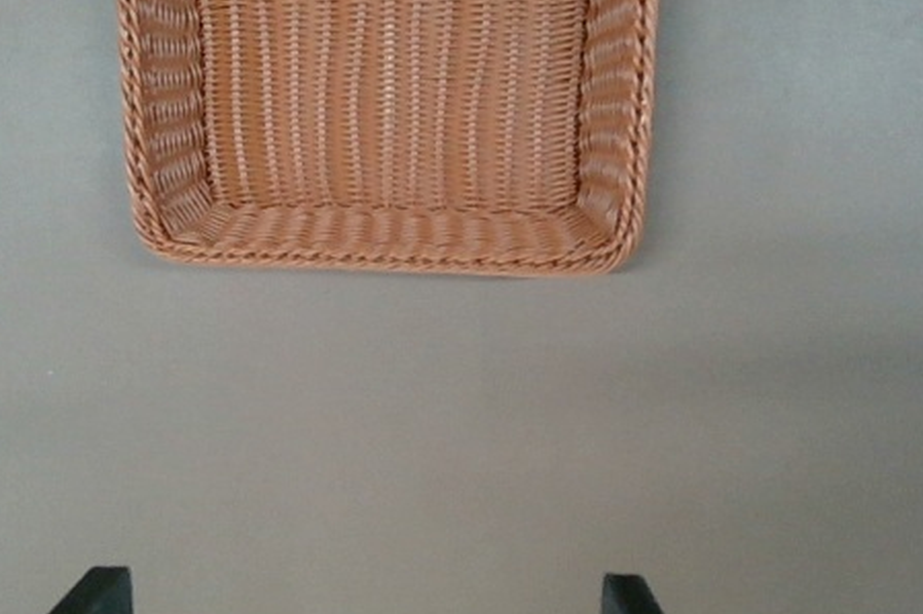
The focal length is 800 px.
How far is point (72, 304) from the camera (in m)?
0.625
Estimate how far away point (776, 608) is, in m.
0.627
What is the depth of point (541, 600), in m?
0.641
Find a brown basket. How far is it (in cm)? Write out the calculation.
Location: (383, 72)
Endpoints: (124, 75), (650, 75)
Size in pixels = 650 - 124 = 526 px
Real size ≈ 34.4 cm
Distance = focal length · real size / size in pixels = 800 · 34.4 / 526 = 52.3 cm
